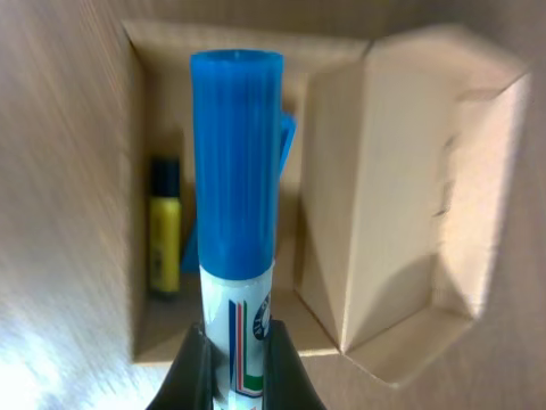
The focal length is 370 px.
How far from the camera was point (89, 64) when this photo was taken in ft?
0.88

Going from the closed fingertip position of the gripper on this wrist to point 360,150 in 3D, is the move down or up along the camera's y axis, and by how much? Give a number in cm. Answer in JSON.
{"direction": "up", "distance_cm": 6.9}

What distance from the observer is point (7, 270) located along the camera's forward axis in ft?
0.91

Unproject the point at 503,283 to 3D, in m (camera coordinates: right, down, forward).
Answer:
(0.237, 0.081, 0.402)

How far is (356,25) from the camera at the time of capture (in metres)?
0.31

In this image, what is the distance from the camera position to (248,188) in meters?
0.07

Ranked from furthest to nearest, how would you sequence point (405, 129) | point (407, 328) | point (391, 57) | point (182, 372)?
point (407, 328) → point (405, 129) → point (391, 57) → point (182, 372)

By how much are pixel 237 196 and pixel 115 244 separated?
261 millimetres

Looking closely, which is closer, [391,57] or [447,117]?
[391,57]

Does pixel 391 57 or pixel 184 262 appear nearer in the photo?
pixel 391 57

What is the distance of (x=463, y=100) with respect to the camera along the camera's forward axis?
0.31 metres

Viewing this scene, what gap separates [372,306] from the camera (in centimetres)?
26.9

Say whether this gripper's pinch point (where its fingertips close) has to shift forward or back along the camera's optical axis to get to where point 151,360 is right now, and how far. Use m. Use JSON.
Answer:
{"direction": "forward", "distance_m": 0.124}

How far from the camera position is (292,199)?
0.33 m

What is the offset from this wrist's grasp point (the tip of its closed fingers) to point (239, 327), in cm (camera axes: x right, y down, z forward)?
(0.2, -0.8, -1.6)

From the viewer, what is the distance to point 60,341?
11.74 inches

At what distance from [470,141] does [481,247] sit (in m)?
0.09

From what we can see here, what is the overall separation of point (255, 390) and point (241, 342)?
1.4cm

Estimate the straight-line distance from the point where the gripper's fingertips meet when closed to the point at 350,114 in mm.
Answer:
193

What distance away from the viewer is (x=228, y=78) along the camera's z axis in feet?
0.20

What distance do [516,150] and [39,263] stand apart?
44.5cm

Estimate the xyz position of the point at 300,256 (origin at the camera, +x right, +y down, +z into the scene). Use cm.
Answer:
(2.3, 4.5, 32.7)

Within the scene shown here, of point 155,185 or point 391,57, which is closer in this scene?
point 391,57

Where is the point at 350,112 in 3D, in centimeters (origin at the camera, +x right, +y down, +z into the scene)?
(5.1, -6.2, 25.1)

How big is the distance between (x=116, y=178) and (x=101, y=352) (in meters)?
0.15

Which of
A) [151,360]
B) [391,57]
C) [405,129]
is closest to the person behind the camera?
[151,360]

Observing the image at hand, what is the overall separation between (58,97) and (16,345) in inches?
8.20
